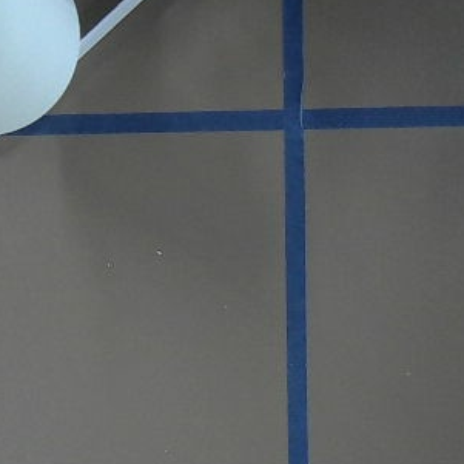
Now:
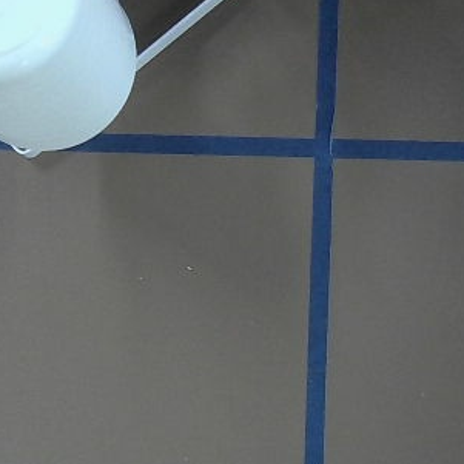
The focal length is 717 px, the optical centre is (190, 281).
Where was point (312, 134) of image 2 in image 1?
[280, 106]
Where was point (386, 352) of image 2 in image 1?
[368, 330]
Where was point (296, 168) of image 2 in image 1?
[265, 142]
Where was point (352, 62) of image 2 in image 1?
[319, 26]
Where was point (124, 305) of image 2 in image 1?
[92, 294]
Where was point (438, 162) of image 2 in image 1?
[415, 128]
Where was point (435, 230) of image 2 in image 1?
[415, 200]
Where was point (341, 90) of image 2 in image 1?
[309, 56]
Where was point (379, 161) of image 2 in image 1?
[353, 129]
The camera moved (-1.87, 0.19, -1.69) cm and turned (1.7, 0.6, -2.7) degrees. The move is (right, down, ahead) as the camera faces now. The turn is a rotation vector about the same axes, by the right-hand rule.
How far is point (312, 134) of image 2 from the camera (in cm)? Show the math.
Match in image 1: (280, 106)
Lens distortion: small
Corrected for the turn = (280, 106) rotated by (-1.7, -0.6, 2.7) degrees = (279, 133)
Parallax in x = 279 - 312 = -33 px
Pixels from centre = 279 - 190 = 89 px
Depth = (focal length · move right - pixels from centre · move ahead) / parallax = (717 · (-1.87) - 89 · (-1.69)) / (-33) = (-1340.79 - (-150.41)) / (-33) = -1190.38 / (-33) = 36.1 cm
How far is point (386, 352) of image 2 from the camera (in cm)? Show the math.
Match in image 1: (368, 330)
Lens distortion: small
Corrected for the turn = (368, 330) rotated by (-1.7, -0.6, 2.7) degrees = (358, 359)
Parallax in x = 358 - 386 = -28 px
Pixels from centre = 358 - 190 = 168 px
Depth = (focal length · move right - pixels from centre · move ahead) / parallax = (717 · (-1.87) - 168 · (-1.69)) / (-28) = (-1340.79 - (-283.92)) / (-28) = -1056.87 / (-28) = 37.7 cm
